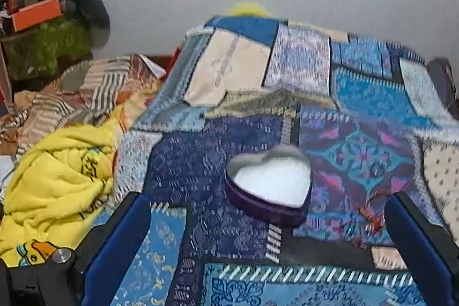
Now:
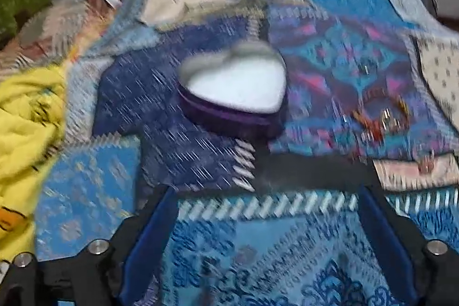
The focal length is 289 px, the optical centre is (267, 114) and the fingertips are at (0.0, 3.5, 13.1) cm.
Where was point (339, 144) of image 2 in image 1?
[346, 233]
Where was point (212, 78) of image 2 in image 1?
[253, 174]
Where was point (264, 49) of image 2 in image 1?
[295, 152]
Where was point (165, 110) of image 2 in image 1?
[211, 193]
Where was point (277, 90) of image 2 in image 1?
[303, 190]
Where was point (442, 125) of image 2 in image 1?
[434, 219]
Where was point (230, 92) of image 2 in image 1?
[267, 188]
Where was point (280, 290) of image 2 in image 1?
out of view
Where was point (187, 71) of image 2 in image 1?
[233, 166]
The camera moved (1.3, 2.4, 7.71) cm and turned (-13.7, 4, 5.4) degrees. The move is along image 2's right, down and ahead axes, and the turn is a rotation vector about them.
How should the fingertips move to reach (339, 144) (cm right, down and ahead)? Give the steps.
In image 1: (346, 233)
Lens distortion: too large to triangulate
Depth by eye ≈ 23.4 cm
Right of the camera ≈ 6.0 cm
Down from the camera ≈ 2.5 cm
Offset = (right, down, depth) − fingertips = (6.0, 2.5, 23.4) − (0.0, 3.5, 13.1) = (6.0, -1.0, 10.3) cm
Would the fingertips close on that exact spot? no
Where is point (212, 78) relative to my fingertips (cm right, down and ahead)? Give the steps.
In image 1: (253, 174)
Lens distortion: too large to triangulate
Depth by eye ≈ 25.6 cm
Right of the camera = (x − centre x) × depth ÷ focal length = (212 − 267) × 25.6 ÷ 289 = -4.9 cm
Down from the camera = (y − centre y) × depth ÷ focal length = (78 − 114) × 25.6 ÷ 289 = -3.2 cm
Offset = (right, down, depth) − fingertips = (-4.9, -3.2, 25.6) − (0.0, 3.5, 13.1) = (-4.9, -6.7, 12.5) cm
Would the fingertips close on that exact spot? no
